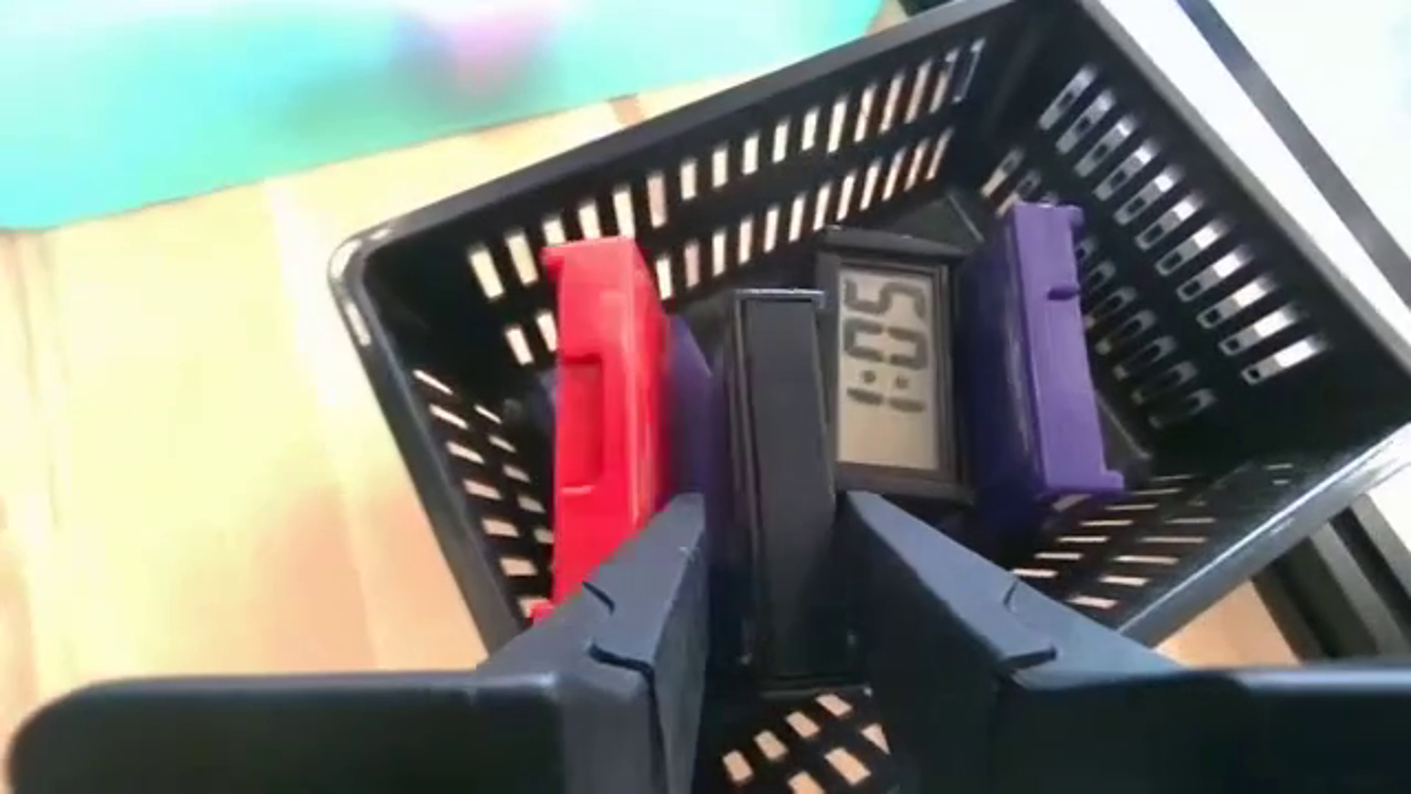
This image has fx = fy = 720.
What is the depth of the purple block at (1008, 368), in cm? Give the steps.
Actual size ≈ 2.6 cm
Opposite edges: (959, 377), (1087, 356)
Apparent size = sqrt((1087 - 959)^2 + (377 - 356)^2) = 130 px
Depth = focal length * actual size / apparent size = 720 * 2.6 / 130 = 14.4 cm
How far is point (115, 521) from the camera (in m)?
0.146
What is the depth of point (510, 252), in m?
0.127
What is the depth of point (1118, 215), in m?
0.152
